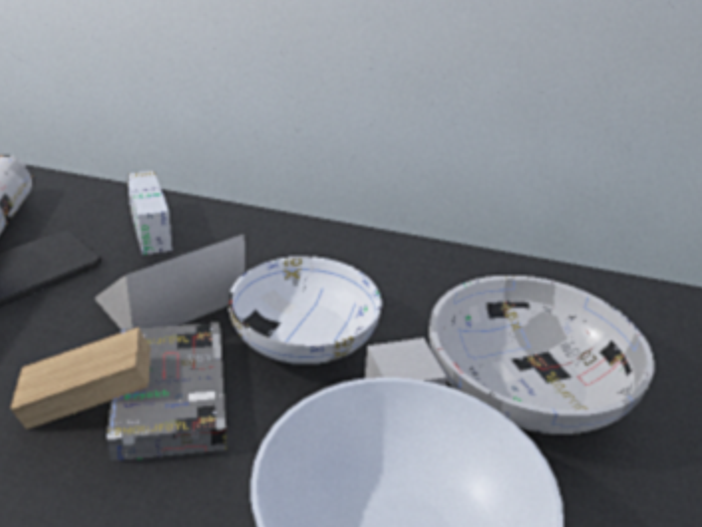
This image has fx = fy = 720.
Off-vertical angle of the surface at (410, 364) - 90 deg
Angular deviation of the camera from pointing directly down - 57 deg
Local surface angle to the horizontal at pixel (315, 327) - 0 deg
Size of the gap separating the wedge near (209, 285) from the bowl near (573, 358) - 6.9 inches
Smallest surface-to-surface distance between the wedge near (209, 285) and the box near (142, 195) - 1.3 inches
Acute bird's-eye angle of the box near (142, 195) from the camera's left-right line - 69 deg
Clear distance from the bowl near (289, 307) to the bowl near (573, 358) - 1.7 inches
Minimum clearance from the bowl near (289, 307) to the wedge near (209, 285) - 0.5 inches
